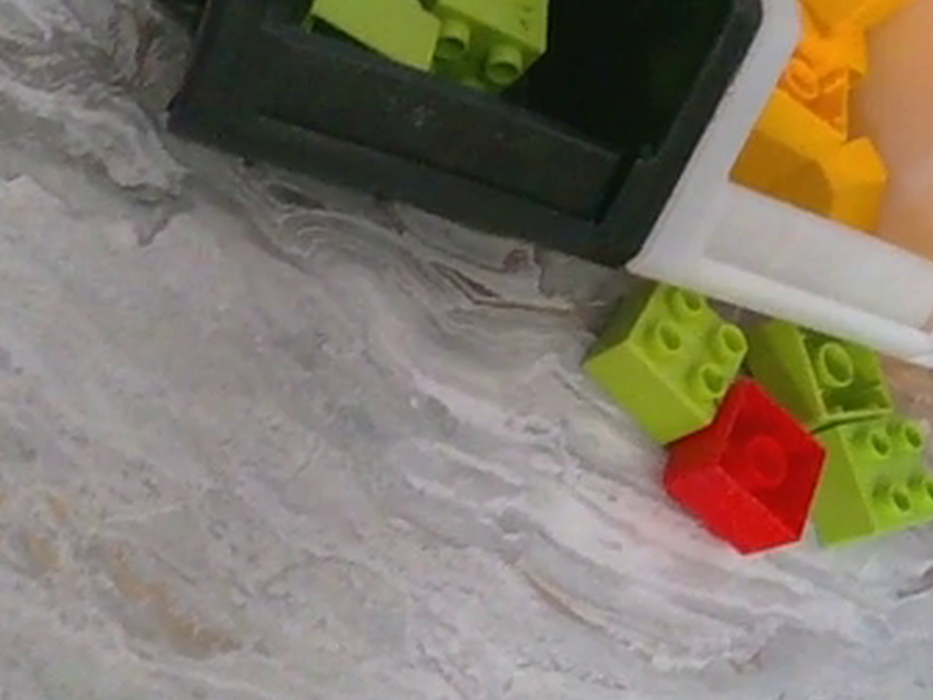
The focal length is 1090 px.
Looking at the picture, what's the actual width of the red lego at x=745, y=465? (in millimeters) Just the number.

34

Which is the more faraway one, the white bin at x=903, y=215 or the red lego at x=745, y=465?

white bin

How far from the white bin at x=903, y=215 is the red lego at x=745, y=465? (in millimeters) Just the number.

120

